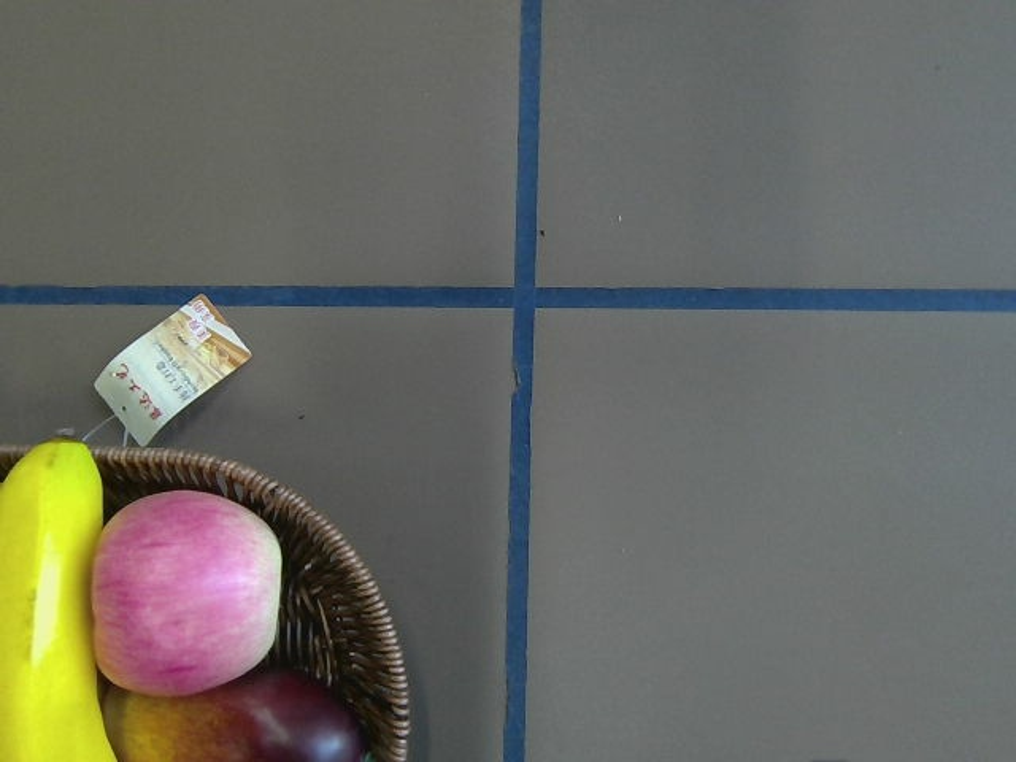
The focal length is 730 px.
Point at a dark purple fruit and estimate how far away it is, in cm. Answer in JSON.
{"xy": [272, 721], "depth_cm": 30.7}
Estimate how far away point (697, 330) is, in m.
0.35
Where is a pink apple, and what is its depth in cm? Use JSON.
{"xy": [184, 589], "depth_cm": 28.2}
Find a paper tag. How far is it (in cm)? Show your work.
Position in the image: (172, 367)
Edge pixels: (115, 414), (224, 322)
Size in the image = sqrt((224 - 115)^2 + (414 - 322)^2) = 143 px
Real size: about 7.2 cm
Depth = focal length * real size / size in the image = 730 * 7.2 / 143 = 36.8 cm
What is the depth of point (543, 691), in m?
0.35
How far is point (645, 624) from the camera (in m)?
0.35
